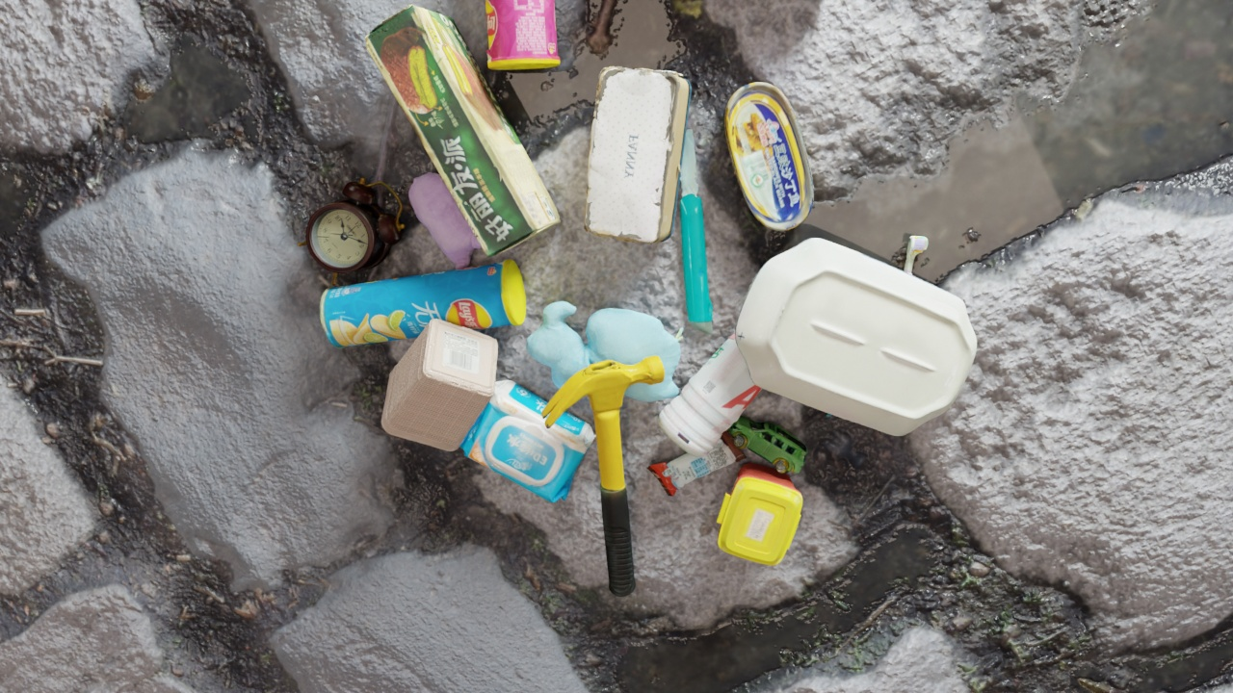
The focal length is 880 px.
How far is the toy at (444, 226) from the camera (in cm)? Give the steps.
Edge pixels: (415, 177), (468, 266)
Actual size across the line of sight ≈ 11.0 cm
Size in pixels = √((468 − 415)² + (266 − 177)²) = 104 px
Distance = focal length × actual size / size in pixels = 880 × 11.0 / 104 = 93.1 cm
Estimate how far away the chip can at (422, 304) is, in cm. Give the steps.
Edge pixels: (319, 317), (525, 291)
Actual size across the line of sight ≈ 22.4 cm
Size in pixels = √((525 − 319)² + (317 − 291)²) = 208 px
Distance = focal length × actual size / size in pixels = 880 × 22.4 / 208 = 94.8 cm
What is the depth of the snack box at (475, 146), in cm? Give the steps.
Edge pixels: (397, 12), (526, 240)
Actual size across the line of sight ≈ 26.1 cm
Size in pixels = √((526 − 397)² + (240 − 12)²) = 262 px
Distance = focal length × actual size / size in pixels = 880 × 26.1 / 262 = 87.7 cm
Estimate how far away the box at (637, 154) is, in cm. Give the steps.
Edge pixels: (647, 68), (626, 241)
Actual size across the line of sight ≈ 17.5 cm
Size in pixels = √((647 − 626)² + (241 − 68)²) = 174 px
Distance = focal length × actual size / size in pixels = 880 × 17.5 / 174 = 88.5 cm
